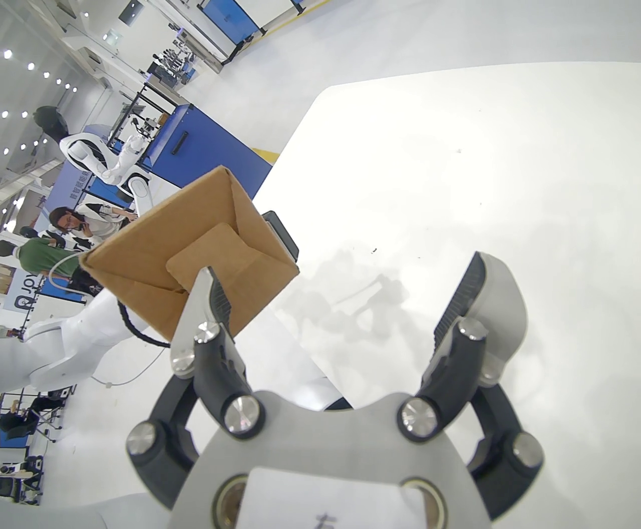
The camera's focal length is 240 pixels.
sensor-to-surface at (130, 416) distance = 2.06 m
sensor-to-carton @ (149, 255) distance = 0.12 m
sensor-to-surface at (122, 188) distance = 1.98 m
sensor-to-surface at (315, 60) distance = 2.63 m
sensor-to-surface at (184, 63) distance = 5.13 m
sensor-to-surface at (474, 423) distance = 0.25 m
depth reading for the surface at (434, 282) = 0.33 m
the surface at (250, 110) depth (from camera) = 3.27 m
